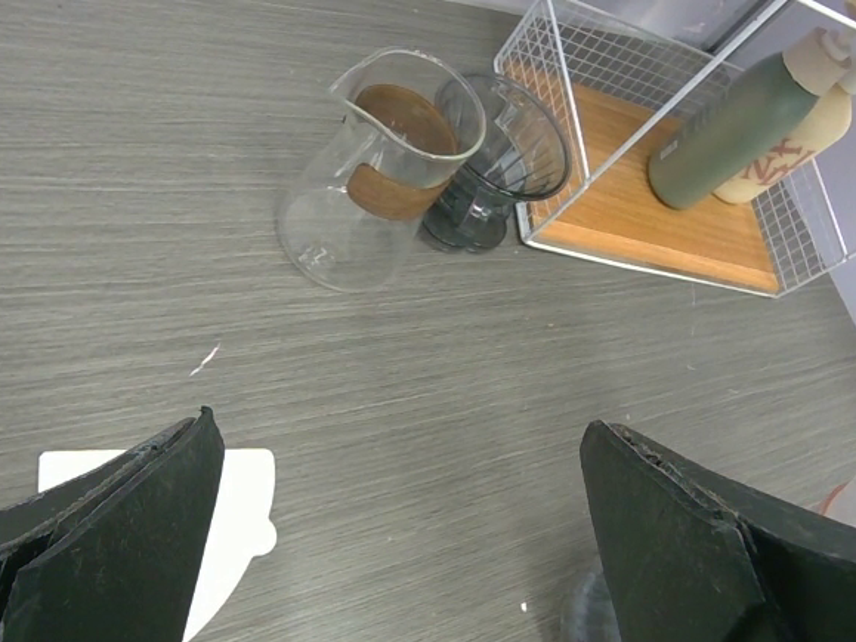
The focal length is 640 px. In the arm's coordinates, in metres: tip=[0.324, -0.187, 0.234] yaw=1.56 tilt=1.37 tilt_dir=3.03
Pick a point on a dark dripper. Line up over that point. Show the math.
Dark dripper: pixel (501, 156)
Where the gripper would land: (230, 570)
Gap right in the image: about 0.152 m
Gap up in the image: about 0.300 m
Image right, in the arm's axes = (cos(yaw), sin(yaw)) = (cos(1.56), sin(1.56)) = (0.011, 1.000)
Image up, in the arm's axes = (-sin(yaw), cos(yaw)) = (-1.000, 0.011)
Move = gap right * image right + gap up * image up = 0.152 * (0.011, 1.000) + 0.300 * (-1.000, 0.011) = (-0.298, 0.155) m
New position = tip + move = (0.324, -0.187) + (-0.298, 0.155) = (0.026, -0.032) m
Distance to move = sqrt((-0.298)^2 + 0.155^2) = 0.336 m
Lined up already (within 0.02 m)? 0.336 >= 0.02, so no
